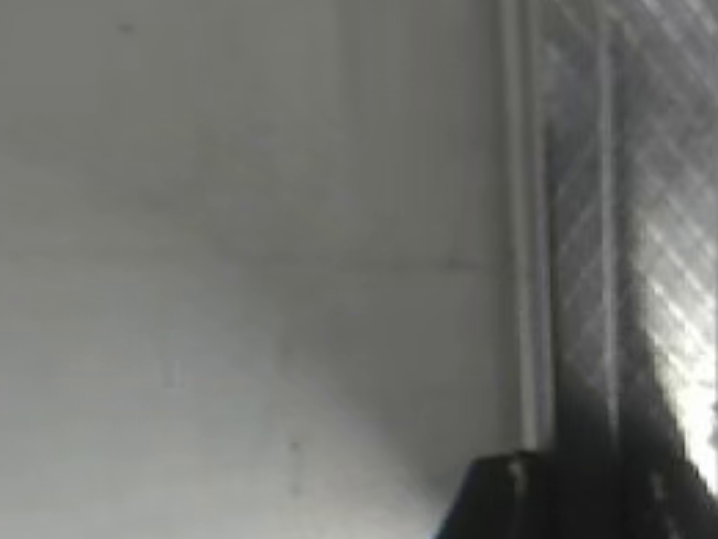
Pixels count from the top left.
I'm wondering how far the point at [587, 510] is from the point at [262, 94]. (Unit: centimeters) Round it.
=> Just about 5cm.
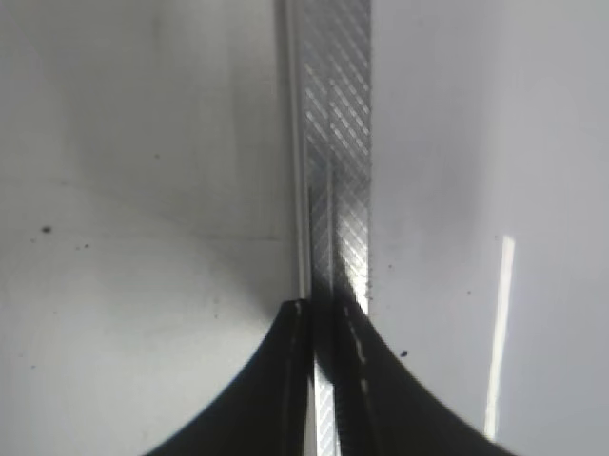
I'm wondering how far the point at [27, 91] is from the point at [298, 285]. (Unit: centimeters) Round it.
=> Just about 8cm.
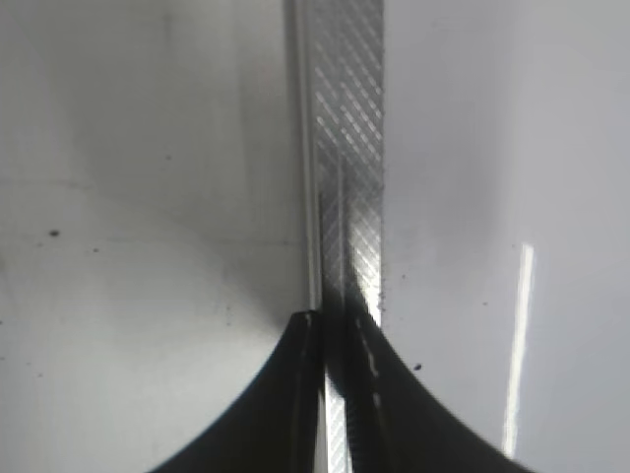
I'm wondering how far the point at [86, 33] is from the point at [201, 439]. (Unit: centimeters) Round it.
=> Just about 8cm.
